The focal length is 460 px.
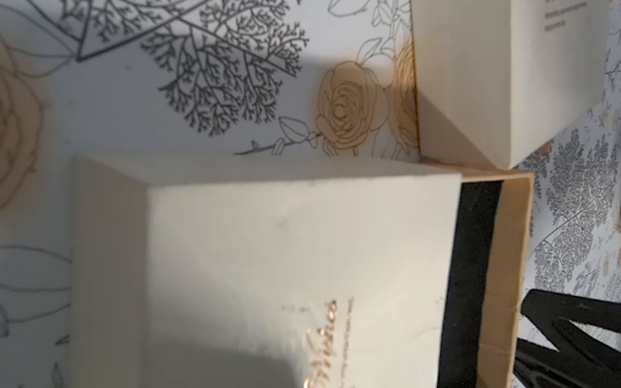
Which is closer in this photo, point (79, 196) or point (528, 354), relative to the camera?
point (79, 196)

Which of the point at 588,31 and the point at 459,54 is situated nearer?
the point at 459,54

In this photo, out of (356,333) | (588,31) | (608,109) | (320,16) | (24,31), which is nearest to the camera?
(24,31)

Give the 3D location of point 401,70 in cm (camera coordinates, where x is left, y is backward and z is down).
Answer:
(-3.2, -16.1, -4.1)

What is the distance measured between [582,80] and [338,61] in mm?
110

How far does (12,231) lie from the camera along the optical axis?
88 mm

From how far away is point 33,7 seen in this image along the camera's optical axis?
3.27 inches

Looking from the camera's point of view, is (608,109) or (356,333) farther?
(608,109)

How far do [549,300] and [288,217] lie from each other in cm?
16.7

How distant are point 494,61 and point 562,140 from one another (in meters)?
0.166

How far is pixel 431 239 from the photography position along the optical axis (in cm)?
12.1

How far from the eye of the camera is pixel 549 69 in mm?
159

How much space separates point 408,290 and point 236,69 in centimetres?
6.8

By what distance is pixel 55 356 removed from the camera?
98mm

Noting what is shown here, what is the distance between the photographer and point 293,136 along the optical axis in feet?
0.435

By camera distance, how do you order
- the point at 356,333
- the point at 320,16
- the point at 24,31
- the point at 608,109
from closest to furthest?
1. the point at 24,31
2. the point at 356,333
3. the point at 320,16
4. the point at 608,109

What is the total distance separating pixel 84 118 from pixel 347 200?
0.057 m

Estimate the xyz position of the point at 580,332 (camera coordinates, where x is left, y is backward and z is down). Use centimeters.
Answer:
(-11.8, -20.8, 5.6)

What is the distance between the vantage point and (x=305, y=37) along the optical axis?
0.129m

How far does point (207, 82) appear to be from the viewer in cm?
11.1

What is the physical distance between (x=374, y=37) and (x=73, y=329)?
115 millimetres

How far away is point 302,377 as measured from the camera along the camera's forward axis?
98 millimetres

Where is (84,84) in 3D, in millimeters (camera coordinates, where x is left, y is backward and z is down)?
(46, -92, -21)
